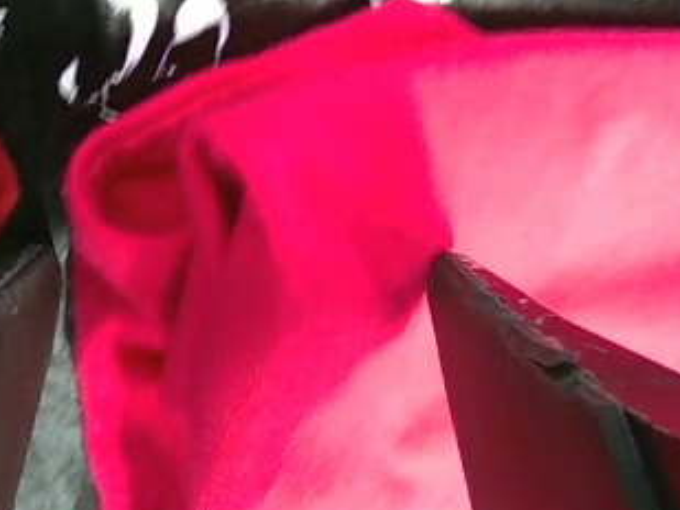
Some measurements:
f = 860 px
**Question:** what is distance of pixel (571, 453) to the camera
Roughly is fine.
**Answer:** In camera coordinates, pixel (571, 453) has a depth of 9 cm.

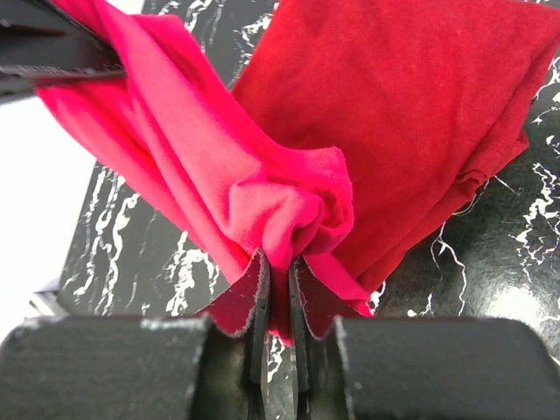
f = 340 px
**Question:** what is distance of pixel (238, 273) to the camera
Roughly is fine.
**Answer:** In camera coordinates, pixel (238, 273) has a depth of 15 cm.

